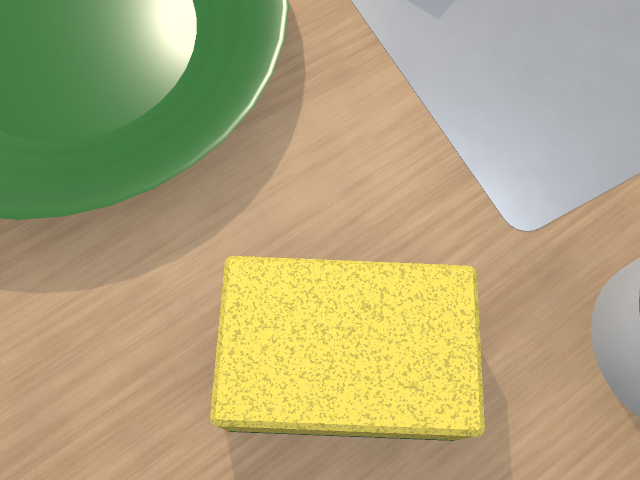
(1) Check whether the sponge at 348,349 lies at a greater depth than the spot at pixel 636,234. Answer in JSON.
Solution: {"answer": false}
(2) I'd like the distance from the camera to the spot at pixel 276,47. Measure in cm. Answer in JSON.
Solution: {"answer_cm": 27.7}
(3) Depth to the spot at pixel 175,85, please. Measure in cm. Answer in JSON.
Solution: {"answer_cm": 29.1}
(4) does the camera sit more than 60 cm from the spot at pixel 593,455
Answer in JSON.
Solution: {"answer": false}
